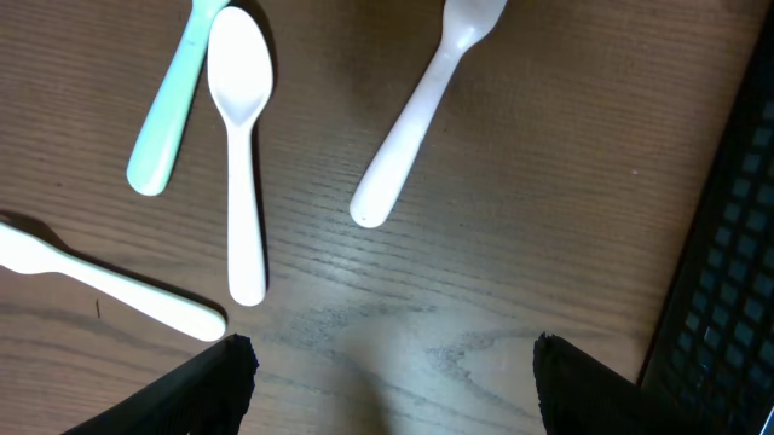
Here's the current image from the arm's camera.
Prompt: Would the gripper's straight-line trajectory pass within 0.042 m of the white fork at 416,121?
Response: yep

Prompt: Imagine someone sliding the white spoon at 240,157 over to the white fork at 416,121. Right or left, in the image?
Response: right

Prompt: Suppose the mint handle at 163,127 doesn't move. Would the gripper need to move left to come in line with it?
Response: yep

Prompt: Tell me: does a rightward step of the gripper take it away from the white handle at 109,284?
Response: yep

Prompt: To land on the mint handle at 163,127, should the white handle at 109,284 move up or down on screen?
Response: up

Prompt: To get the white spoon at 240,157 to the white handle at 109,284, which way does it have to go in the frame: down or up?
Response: down

